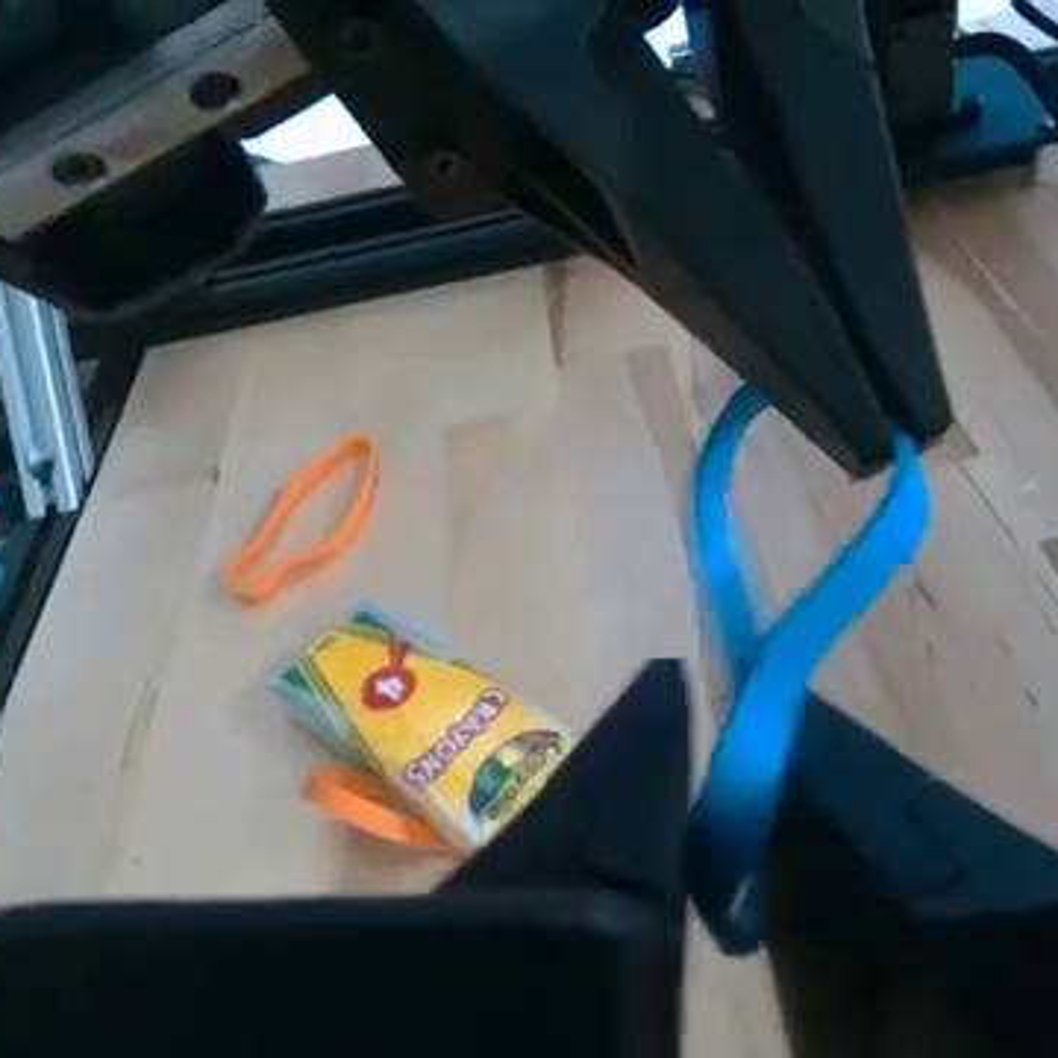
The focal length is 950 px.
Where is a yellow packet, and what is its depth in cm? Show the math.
Pixel: (412, 715)
Opposite edges: (378, 775), (463, 662)
Size in pixels = sqrt((463 - 378)^2 + (775 - 662)^2) = 141 px
True size: about 3.6 cm
Depth = focal length * true size / size in pixels = 950 * 3.6 / 141 = 24.3 cm
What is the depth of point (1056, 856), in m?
0.063
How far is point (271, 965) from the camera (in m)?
0.035
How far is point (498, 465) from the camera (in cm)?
33.8
